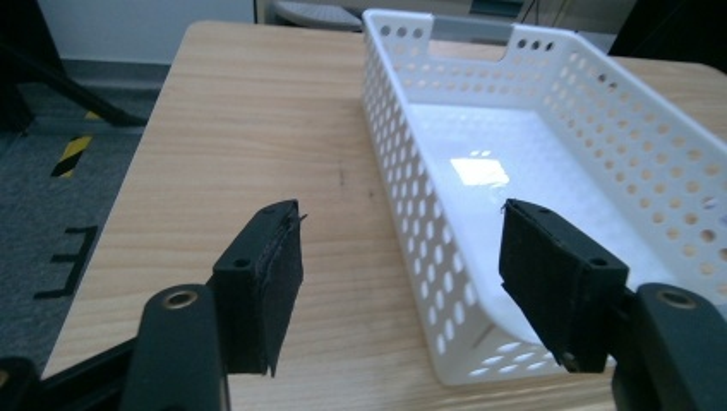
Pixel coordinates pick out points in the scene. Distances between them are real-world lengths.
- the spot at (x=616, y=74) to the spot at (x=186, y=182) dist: 13.7 inches
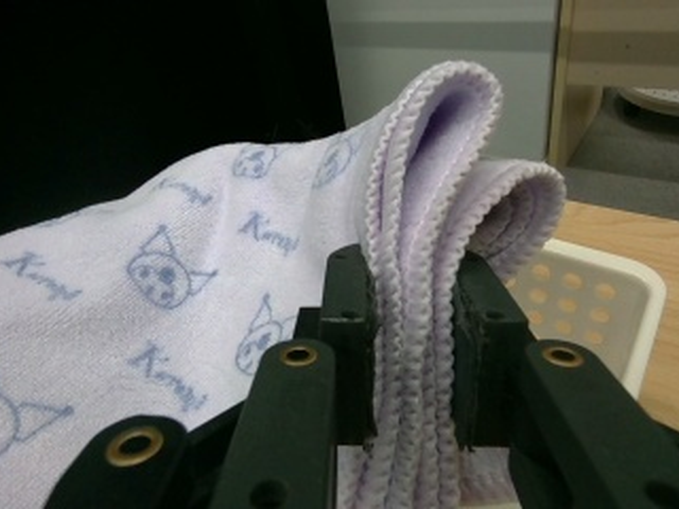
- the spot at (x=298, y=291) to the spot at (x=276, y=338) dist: 0.6 inches
